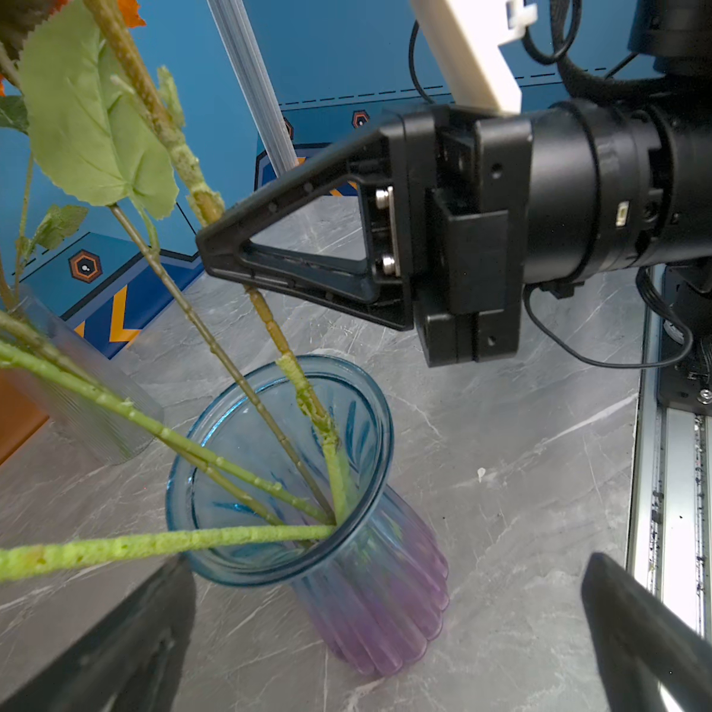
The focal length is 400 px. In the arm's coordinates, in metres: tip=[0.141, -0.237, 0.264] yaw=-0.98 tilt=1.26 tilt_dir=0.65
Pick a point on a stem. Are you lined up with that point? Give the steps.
Stem: pixel (251, 394)
Spot straight below the gripper: (463, 709)
Offset right in the image ≈ -0.074 m
Offset up in the image ≈ 0.094 m
Image right, in the arm's axes = (cos(yaw), sin(yaw)) = (cos(-0.98), sin(-0.98)) = (0.557, -0.830)
Image up, in the arm's axes = (-sin(yaw), cos(yaw)) = (0.830, 0.557)
Move = offset right × image right + offset up × image up = -0.074 × (0.557, -0.830) + 0.094 × (0.830, 0.557) = (0.037, 0.114) m
Target = tip + move = (0.141, -0.237) + (0.037, 0.114) = (0.178, -0.123) m
Length of the move = √(0.037² + 0.114²) = 0.120 m
Lined up (within 0.02 m)? 0.120 ≥ 0.02, so no
